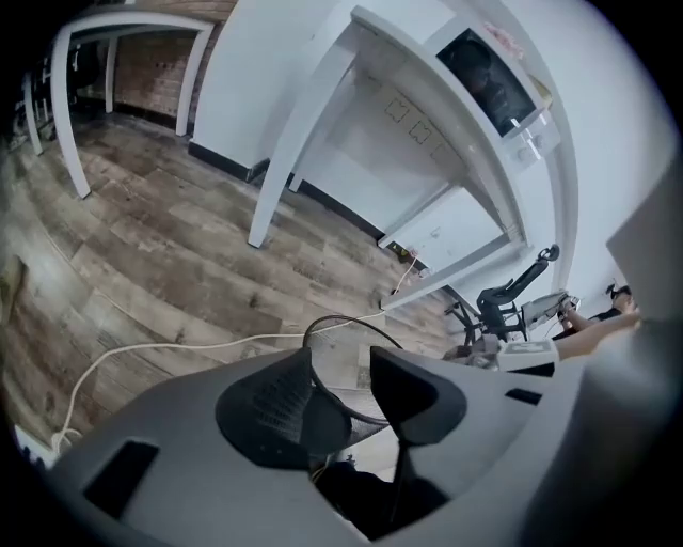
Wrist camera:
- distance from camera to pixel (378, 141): 69.2 cm.
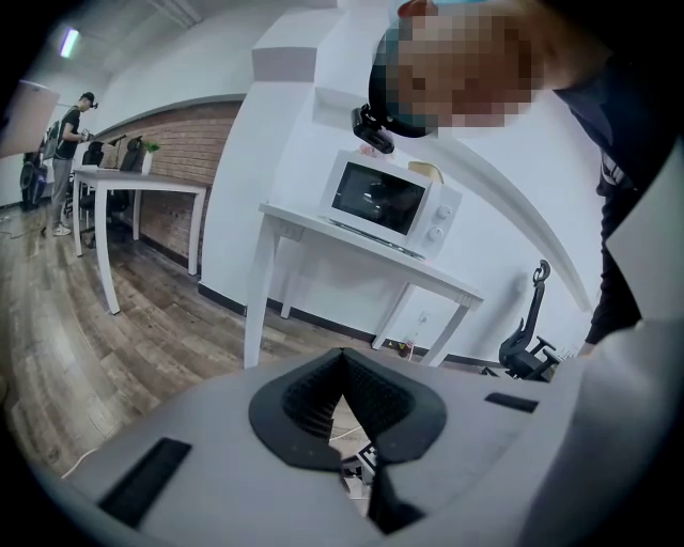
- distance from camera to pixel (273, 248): 46.9 cm.
